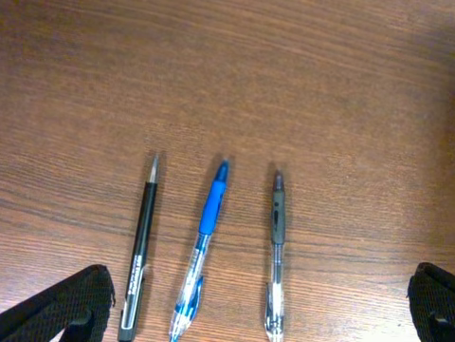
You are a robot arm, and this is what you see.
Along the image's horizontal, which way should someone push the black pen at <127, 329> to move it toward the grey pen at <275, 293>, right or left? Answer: Right.
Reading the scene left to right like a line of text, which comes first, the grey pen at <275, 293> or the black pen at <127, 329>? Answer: The black pen.
